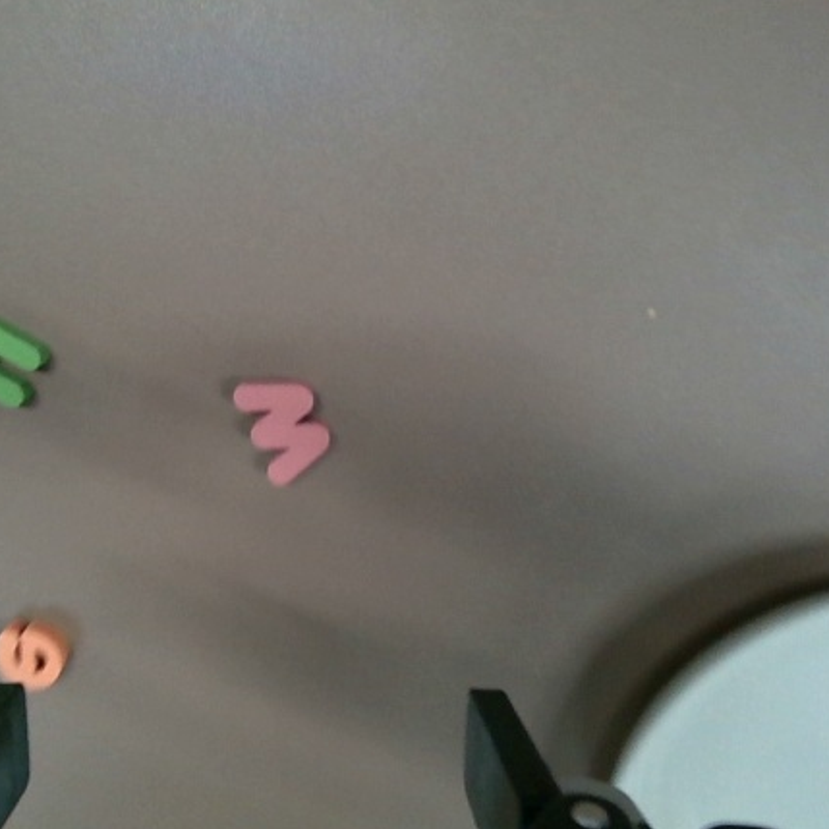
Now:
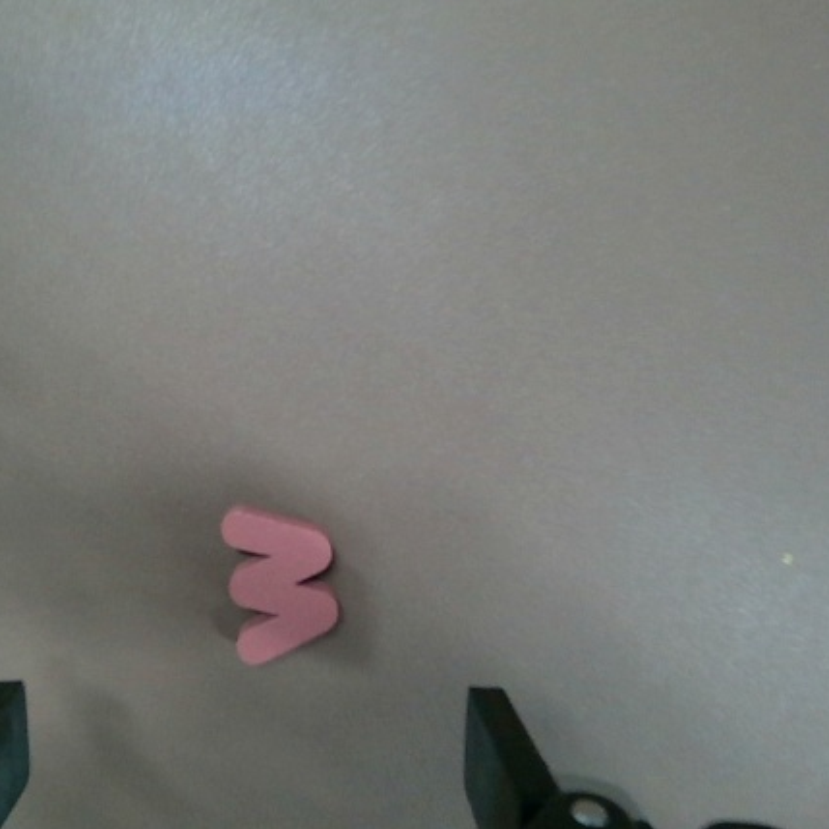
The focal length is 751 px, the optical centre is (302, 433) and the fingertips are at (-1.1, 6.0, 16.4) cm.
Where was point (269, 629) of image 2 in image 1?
[285, 460]
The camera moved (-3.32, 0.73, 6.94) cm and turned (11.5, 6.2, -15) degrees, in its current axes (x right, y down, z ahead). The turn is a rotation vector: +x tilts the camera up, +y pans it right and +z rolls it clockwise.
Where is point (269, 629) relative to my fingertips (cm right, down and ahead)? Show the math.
Same point in image 1: (285, 460)
Lens distortion: small
Corrected for the turn = (285, 460) rotated by (-11.5, -6.2, 15) degrees = (175, 597)
Shift in x = 175 - 269 = -94 px
Pixels from centre = 175 - 302 = -127 px
Depth = (focal length * move right - pixels from centre * move ahead) / shift = (751 * (-3.32) - (-127) * 6.94) / (-94) = (-2493.32 - (-881.38)) / (-94) = -1611.94 / (-94) = 17.1 cm
Right of the camera = (x - centre x) * depth / focal length = (269 - 302) * 17.1 / 751 = -0.8 cm
Down from the camera = (y - centre y) * depth / focal length = (629 - 433) * 17.1 / 751 = 4.5 cm
From the fingertips = (right, down, depth) - fingertips = (-0.8, 4.5, 17.1) - (-1.1, 6.0, 16.4) = (0.3, -1.5, 0.7) cm
Would the fingertips close on that exact spot? maybe
